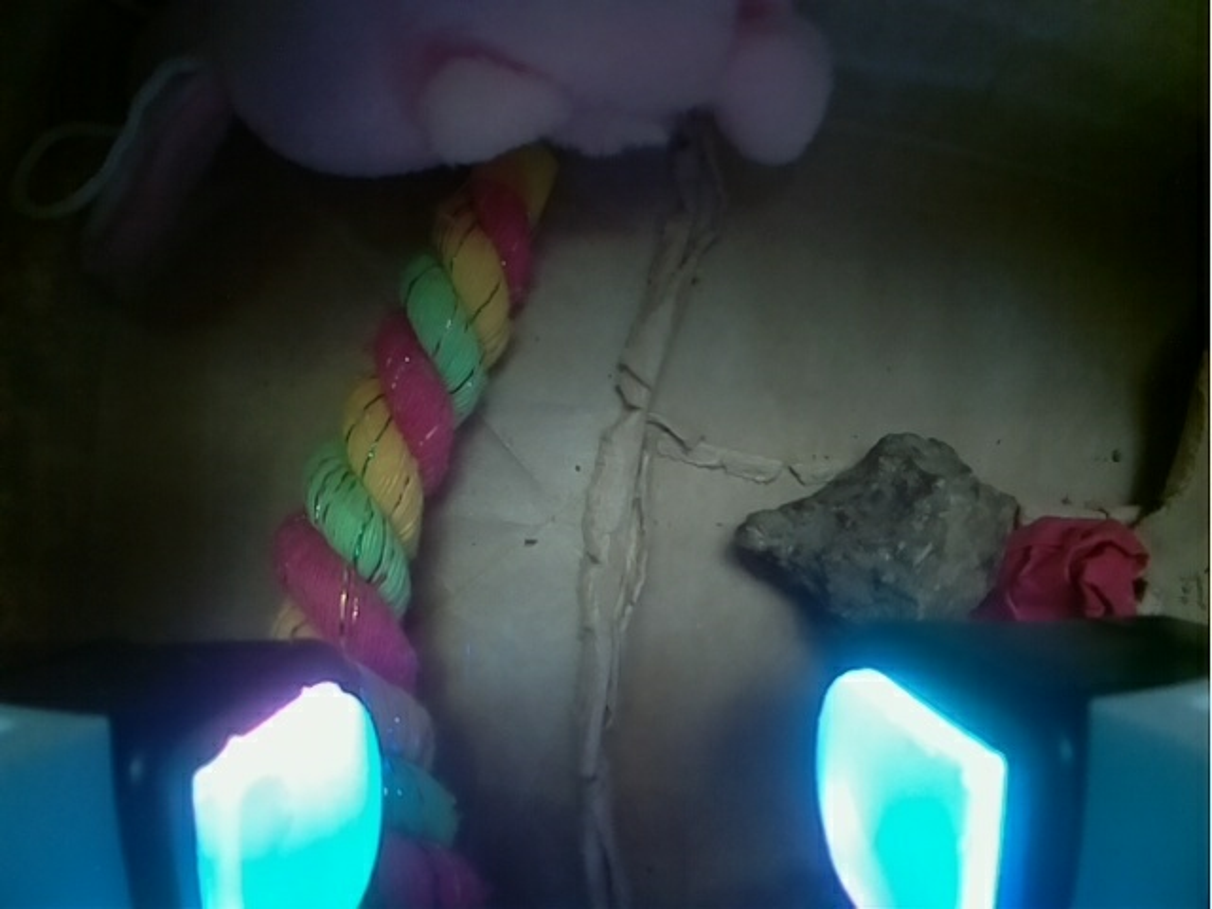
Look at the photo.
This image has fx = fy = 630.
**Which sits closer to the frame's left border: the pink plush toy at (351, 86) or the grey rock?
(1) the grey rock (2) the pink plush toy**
2

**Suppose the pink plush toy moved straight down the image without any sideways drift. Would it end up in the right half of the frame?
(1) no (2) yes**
1

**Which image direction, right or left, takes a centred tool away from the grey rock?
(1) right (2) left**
2

